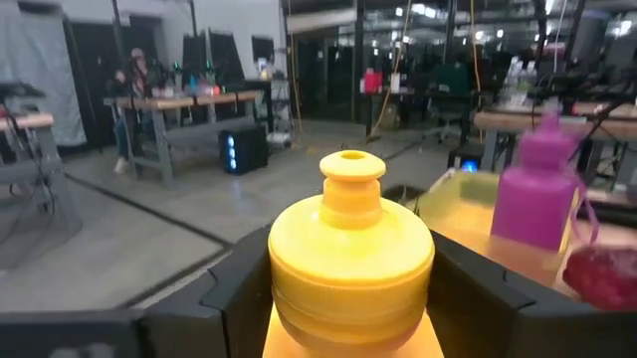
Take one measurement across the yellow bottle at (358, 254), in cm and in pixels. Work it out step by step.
Physical span ≈ 4.2 cm
Edges: (270, 254), (433, 254)
Apparent span = 433 - 270 = 163 px
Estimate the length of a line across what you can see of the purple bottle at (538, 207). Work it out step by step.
Physical span ≈ 12.5 cm
Edges: (522, 138), (549, 250)
Apparent span = √((549 - 522)² + (250 - 138)²) = 115 px
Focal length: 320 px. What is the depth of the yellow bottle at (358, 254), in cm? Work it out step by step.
Depth = focal length · physical span / apparent span = 320 · 4.2 / 163 = 8.2 cm
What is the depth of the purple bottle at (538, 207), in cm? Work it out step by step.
Depth = focal length · physical span / apparent span = 320 · 12.5 / 115 = 34.8 cm
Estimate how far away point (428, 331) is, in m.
0.100
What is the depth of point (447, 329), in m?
0.083
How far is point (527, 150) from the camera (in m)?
0.342
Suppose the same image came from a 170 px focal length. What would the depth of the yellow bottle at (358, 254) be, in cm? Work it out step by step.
Depth = focal length · physical span / apparent span = 170 · 4.2 / 163 = 4.4 cm
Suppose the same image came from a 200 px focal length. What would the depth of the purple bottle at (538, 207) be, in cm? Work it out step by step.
Depth = focal length · physical span / apparent span = 200 · 12.5 / 115 = 21.7 cm
